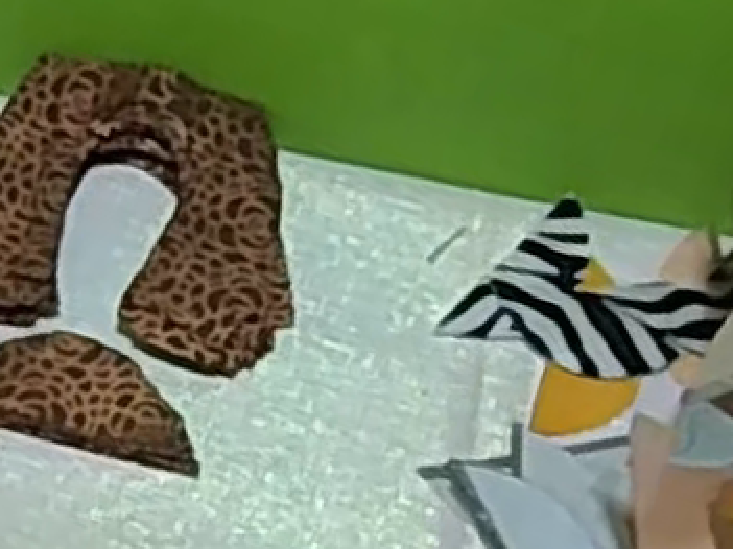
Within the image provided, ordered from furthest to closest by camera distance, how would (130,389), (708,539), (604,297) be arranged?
(604,297)
(130,389)
(708,539)

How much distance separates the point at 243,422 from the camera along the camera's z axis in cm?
68.3

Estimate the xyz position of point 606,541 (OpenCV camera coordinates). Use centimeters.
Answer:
(10.5, 11.7, 67.2)

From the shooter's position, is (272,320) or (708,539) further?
(272,320)

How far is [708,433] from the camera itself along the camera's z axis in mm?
554

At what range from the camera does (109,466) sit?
0.658 m

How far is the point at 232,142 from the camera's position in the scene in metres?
0.732

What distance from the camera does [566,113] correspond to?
2.381ft

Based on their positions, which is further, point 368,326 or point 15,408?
point 368,326

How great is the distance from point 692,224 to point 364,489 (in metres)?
0.220

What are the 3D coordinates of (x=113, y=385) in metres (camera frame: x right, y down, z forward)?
(-0.112, 0.049, 0.666)

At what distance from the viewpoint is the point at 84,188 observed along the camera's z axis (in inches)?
29.08

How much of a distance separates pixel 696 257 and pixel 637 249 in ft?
0.095

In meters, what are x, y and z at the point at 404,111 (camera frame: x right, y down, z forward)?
(0.018, -0.079, 0.744)

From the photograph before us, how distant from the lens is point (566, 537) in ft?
2.199

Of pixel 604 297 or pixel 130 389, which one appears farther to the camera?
pixel 604 297

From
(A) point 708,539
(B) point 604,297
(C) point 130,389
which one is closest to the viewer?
(A) point 708,539

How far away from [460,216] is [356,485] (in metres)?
0.160

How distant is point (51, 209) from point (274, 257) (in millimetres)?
108

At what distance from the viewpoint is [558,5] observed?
66.6 centimetres

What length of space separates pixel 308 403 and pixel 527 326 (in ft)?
0.374

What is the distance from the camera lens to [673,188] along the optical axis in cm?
75.0

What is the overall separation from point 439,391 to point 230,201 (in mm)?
133
